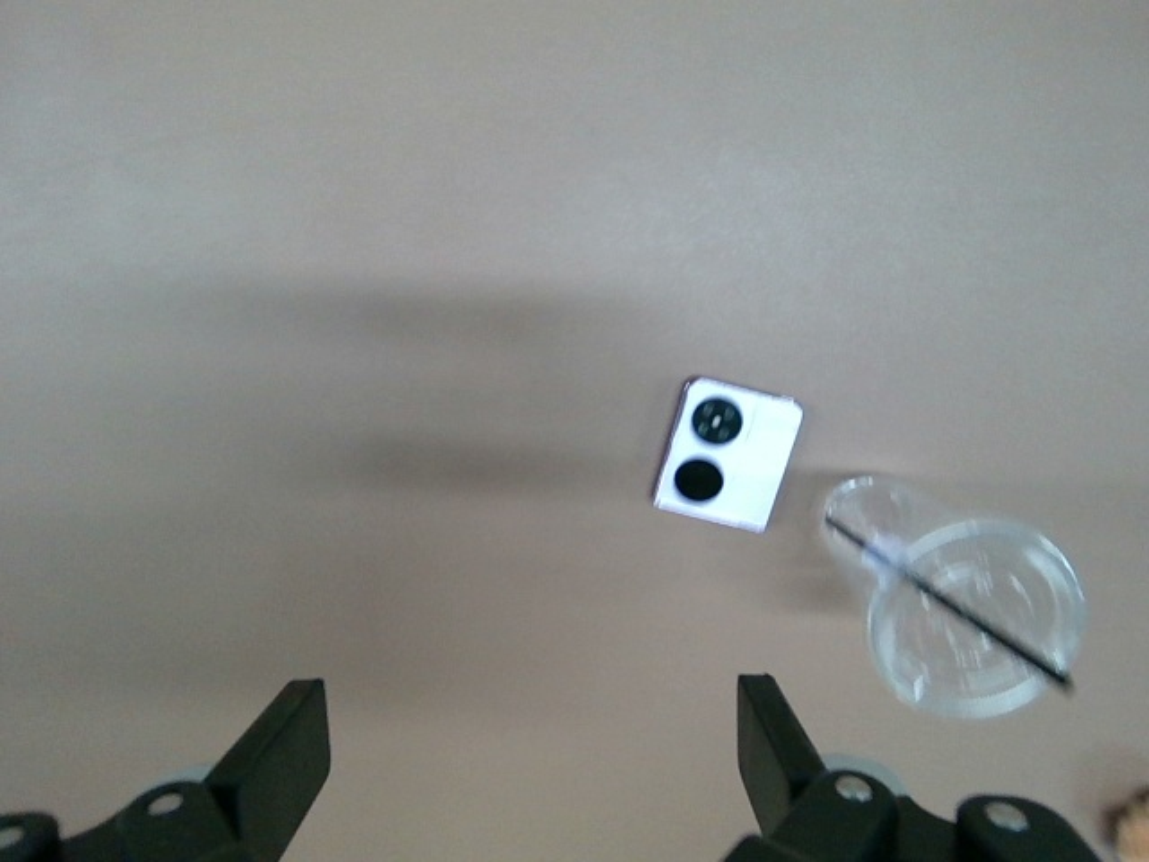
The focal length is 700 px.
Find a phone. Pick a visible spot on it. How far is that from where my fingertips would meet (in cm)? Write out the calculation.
Where the fingertips would meet: at (533, 686), depth: about 16.4 cm
Phone: at (731, 440), depth: about 43.9 cm
Ahead = object depth - fingertip depth = 43.9 - 16.4 = 27.5 cm
Right of the fingertips: about 10.7 cm
Down from the fingertips: about -5.5 cm
Total distance = sqrt(ahead^2 + right^2 + down^2) = sqrt(27.5^2 + 10.7^2 + (-5.5)^2) = 30.0 cm
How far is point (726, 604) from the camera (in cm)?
47.1
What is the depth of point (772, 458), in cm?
44.1
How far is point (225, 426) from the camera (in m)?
0.458
